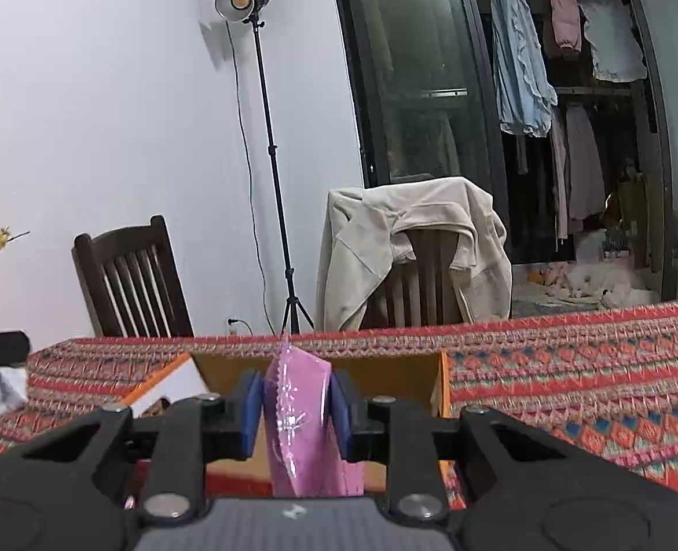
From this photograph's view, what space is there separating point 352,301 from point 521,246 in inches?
95.81

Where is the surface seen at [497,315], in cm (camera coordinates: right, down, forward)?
(47.2, 11.8, 122.1)

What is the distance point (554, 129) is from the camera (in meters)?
2.758

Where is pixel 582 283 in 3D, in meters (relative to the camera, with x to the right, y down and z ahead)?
(1.819, 0.055, 2.837)

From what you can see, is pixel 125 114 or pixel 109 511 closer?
pixel 109 511

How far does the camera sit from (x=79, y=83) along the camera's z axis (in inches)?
36.45

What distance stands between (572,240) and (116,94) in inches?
135.28

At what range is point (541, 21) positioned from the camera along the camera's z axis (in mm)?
2242

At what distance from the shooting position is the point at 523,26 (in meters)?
2.146

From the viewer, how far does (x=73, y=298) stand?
35.40 inches

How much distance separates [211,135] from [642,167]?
11.855 feet

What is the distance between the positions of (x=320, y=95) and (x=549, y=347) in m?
1.638

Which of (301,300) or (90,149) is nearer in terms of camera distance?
(90,149)

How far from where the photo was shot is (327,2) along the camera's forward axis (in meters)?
1.781

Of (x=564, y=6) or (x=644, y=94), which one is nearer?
(x=564, y=6)

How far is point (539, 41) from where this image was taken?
2309 millimetres

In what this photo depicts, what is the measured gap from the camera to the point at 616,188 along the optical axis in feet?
10.453

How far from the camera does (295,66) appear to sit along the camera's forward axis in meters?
1.822

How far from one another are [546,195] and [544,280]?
656 millimetres

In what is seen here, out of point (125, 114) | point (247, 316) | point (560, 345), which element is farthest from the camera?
point (247, 316)

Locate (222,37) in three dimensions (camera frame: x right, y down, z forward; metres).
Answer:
(-0.523, -1.122, 1.744)

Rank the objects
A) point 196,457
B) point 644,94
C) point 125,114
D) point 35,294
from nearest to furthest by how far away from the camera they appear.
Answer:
point 196,457 → point 35,294 → point 125,114 → point 644,94

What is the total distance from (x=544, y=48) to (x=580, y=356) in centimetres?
256.7
